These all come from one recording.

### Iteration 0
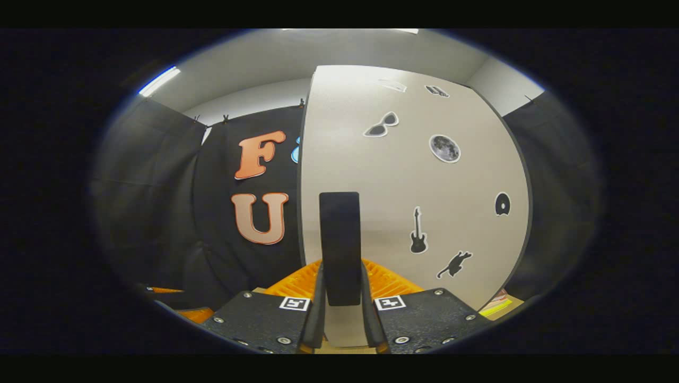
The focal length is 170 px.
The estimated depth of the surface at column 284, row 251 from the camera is 81.2 cm.
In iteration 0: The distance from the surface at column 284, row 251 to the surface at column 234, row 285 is 54.9 cm.

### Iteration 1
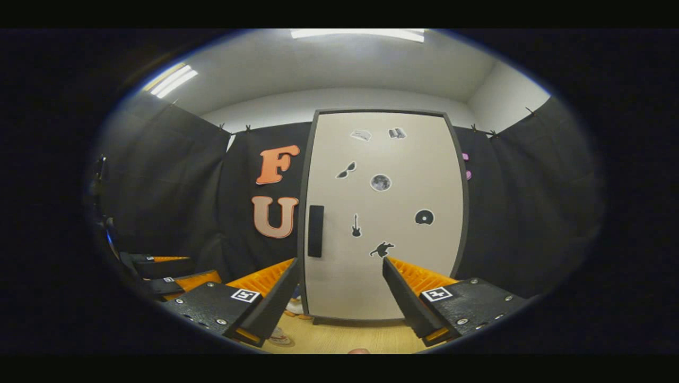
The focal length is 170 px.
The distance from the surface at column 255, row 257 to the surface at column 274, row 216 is 39.5 cm.
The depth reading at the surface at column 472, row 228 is 80.5 cm.
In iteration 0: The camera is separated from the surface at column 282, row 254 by 81.2 cm.
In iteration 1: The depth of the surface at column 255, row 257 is 104.9 cm.
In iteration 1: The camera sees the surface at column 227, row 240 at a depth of 108.0 cm.
